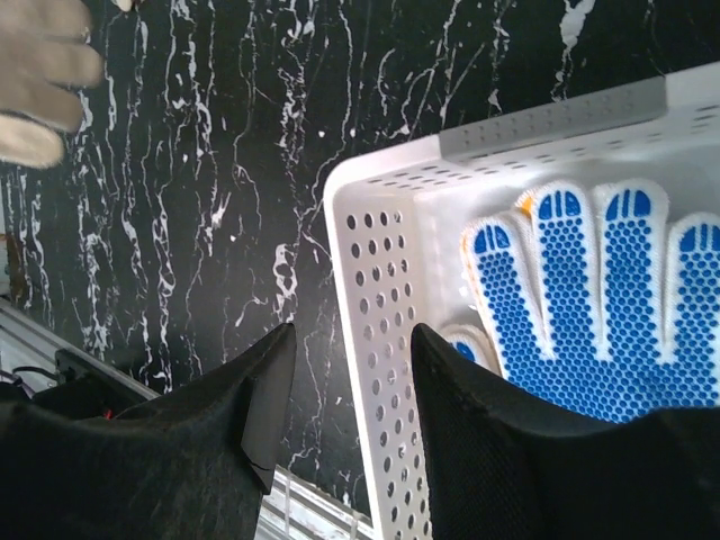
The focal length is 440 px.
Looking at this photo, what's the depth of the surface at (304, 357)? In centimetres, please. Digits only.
35.9
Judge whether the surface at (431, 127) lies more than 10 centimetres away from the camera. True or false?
True
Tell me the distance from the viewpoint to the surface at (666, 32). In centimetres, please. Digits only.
20.4
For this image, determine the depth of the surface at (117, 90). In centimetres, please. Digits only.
43.8
